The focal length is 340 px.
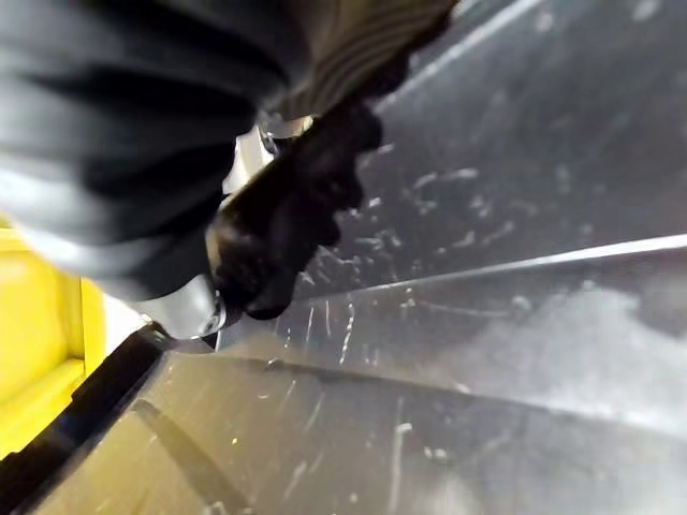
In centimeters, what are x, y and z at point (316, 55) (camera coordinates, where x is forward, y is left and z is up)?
(6.0, 0.2, 3.8)

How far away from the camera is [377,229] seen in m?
0.082

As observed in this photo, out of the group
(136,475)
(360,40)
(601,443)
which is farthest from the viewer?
(136,475)

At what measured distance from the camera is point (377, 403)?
70mm

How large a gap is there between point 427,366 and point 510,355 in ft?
0.050

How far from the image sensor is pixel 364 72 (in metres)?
0.071

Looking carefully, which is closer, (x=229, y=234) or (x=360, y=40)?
(x=360, y=40)

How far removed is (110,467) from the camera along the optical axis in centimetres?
10.6

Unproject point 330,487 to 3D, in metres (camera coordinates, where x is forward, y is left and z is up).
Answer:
(0.064, -0.001, -0.040)

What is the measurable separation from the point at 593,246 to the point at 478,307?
0.022m

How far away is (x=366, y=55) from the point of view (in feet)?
0.230

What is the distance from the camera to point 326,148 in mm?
74

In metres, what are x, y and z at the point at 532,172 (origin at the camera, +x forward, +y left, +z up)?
(0.059, -0.036, 0.018)

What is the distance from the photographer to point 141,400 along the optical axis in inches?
4.88

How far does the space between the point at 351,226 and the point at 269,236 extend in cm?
2.8

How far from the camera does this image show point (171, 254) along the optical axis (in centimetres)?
7.1

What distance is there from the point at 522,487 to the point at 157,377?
0.405 ft

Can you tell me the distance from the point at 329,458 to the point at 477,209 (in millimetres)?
57

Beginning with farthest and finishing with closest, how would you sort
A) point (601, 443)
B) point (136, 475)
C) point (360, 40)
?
1. point (136, 475)
2. point (360, 40)
3. point (601, 443)

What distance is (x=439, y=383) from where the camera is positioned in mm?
65

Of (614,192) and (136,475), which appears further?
(136,475)

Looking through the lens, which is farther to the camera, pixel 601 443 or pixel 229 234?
pixel 229 234
